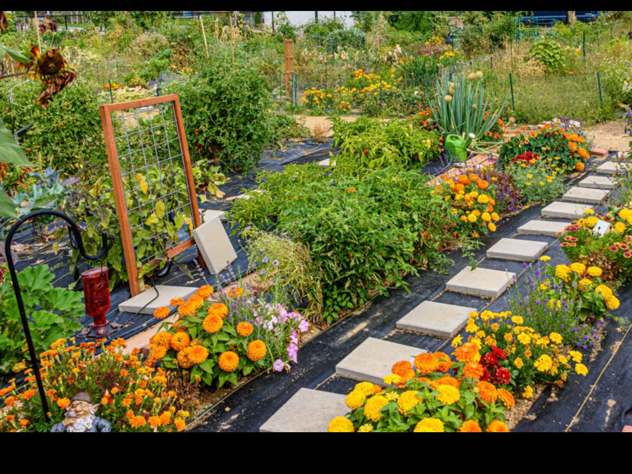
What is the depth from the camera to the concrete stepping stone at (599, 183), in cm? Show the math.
Edge pixels: (578, 182), (616, 185)
True size across the view ≈ 33.7 cm
Apparent size = √((616 - 578)² + (185 - 182)²) = 38 px
Focal length ≈ 670 px
Depth = focal length × true size / apparent size = 670 × 33.7 / 38 = 594.2 cm
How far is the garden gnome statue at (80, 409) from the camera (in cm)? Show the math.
Edge pixels: (49, 430), (111, 430)
True size across the view ≈ 22.1 cm
Apparent size = 111 - 49 = 62 px
Depth = focal length × true size / apparent size = 670 × 22.1 / 62 = 238.8 cm
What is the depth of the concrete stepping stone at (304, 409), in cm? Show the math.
Edge pixels: (259, 430), (349, 409)
True size across the view ≈ 37.8 cm
Apparent size = √((349 - 259)² + (430 - 409)²) = 92 px
Depth = focal length × true size / apparent size = 670 × 37.8 / 92 = 275.3 cm
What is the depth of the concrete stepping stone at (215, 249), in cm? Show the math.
Edge pixels: (202, 223), (224, 269)
True size across the view ≈ 32.1 cm
Apparent size = √((224 - 202)² + (269 - 223)²) = 51 px
Depth = focal length × true size / apparent size = 670 × 32.1 / 51 = 421.7 cm
